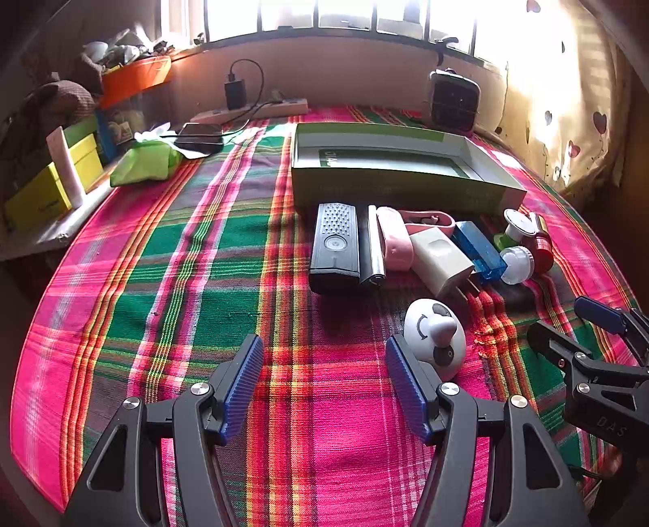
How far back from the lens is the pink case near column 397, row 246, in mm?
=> around 144 millimeters
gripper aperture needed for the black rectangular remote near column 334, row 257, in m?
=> around 0.026 meters
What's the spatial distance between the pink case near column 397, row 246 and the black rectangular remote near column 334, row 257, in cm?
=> around 3.9 centimeters
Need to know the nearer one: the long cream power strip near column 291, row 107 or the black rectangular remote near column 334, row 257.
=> the black rectangular remote
